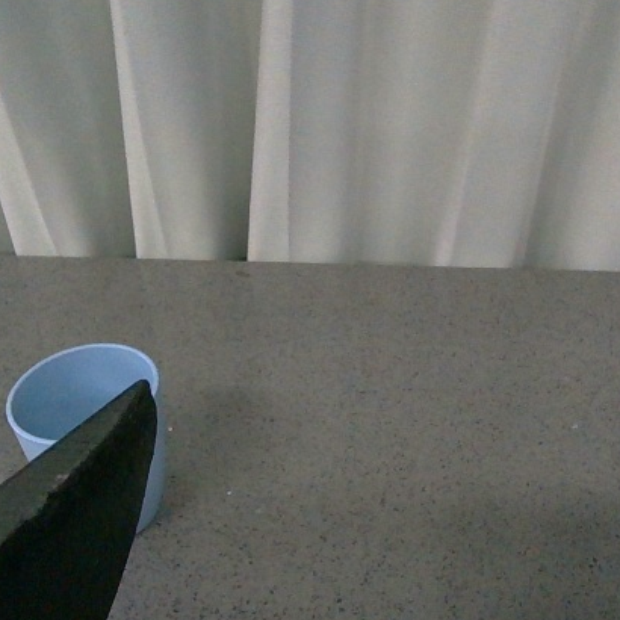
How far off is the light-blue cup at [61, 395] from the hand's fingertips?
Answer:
approx. 0.321 m
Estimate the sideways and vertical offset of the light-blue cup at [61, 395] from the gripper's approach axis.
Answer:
left 0.180 m, then down 0.174 m
